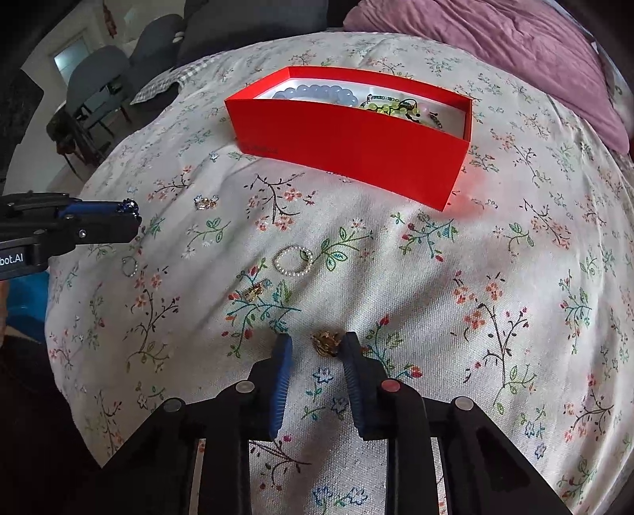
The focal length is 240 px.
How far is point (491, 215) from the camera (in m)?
0.132
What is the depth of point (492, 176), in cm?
15.2
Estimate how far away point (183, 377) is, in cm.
11.1
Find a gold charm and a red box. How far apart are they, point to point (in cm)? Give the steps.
Gold charm: pixel (324, 342), depth ≈ 11.8 cm
Red box: pixel (401, 156), depth ≈ 12.7 cm
Difference across the image ≈ 11.4 cm
Depth difference = 12.7 - 11.8 = 0.9 cm
Distance = sqrt(difference across the image^2 + depth difference^2) = sqrt(11.4^2 + 0.9^2) = 11.4 cm
